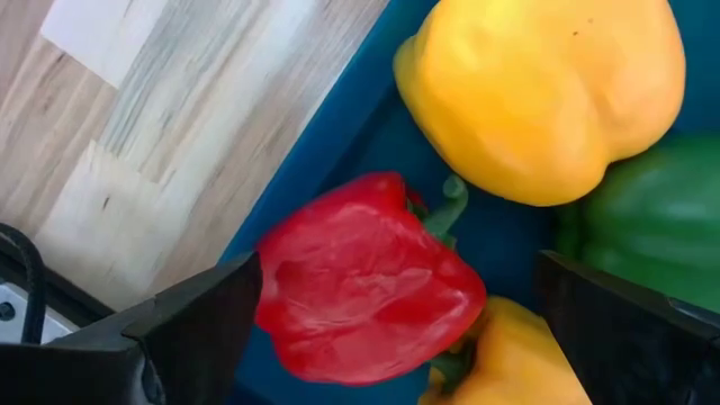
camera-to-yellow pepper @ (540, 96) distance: 10.1 cm.
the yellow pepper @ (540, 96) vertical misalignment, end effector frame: Up 5.0 cm.
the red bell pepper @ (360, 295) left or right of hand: Left.
